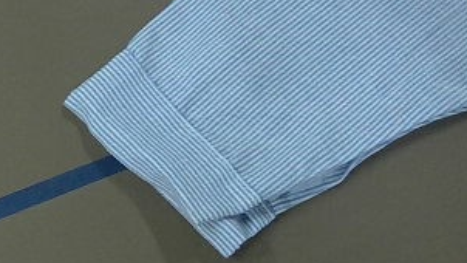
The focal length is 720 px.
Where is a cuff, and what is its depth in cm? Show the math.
Position in the image: (124, 107)
Edges: (95, 76), (244, 241)
Size in pixels = sqrt((244 - 95)^2 + (241 - 76)^2) = 222 px
True size: about 11.1 cm
Distance from the camera = focal length * true size / size in pixels = 720 * 11.1 / 222 = 36.0 cm
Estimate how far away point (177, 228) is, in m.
0.356
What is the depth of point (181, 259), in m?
0.352
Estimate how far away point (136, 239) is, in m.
0.354
